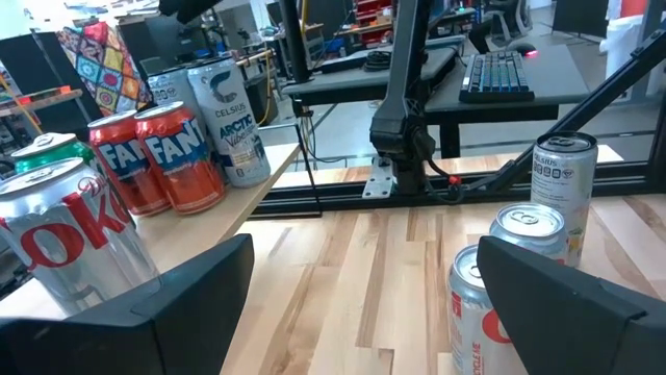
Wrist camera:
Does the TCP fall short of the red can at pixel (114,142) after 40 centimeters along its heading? No.
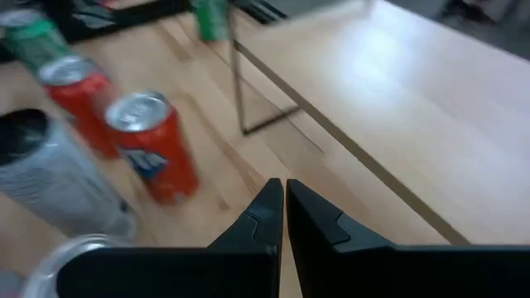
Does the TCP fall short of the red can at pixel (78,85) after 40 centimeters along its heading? No.
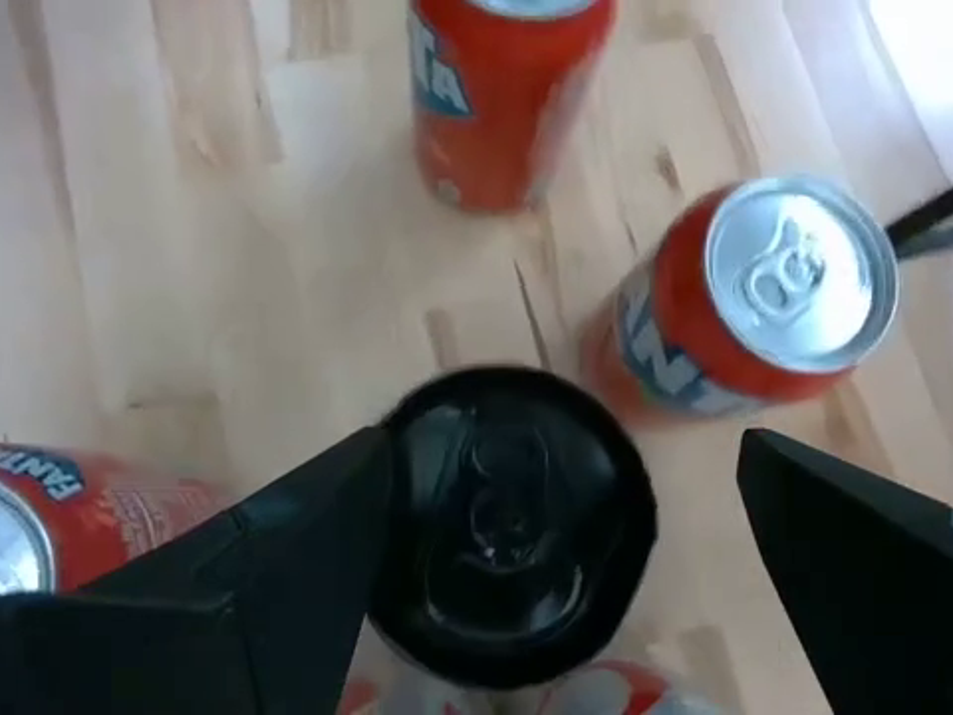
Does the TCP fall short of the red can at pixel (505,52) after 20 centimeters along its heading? No.
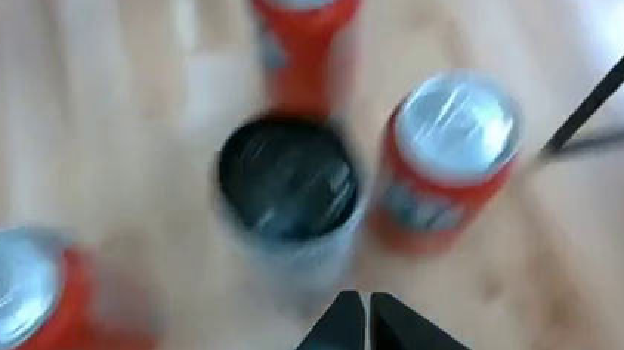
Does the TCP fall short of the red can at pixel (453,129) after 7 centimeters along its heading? Yes.
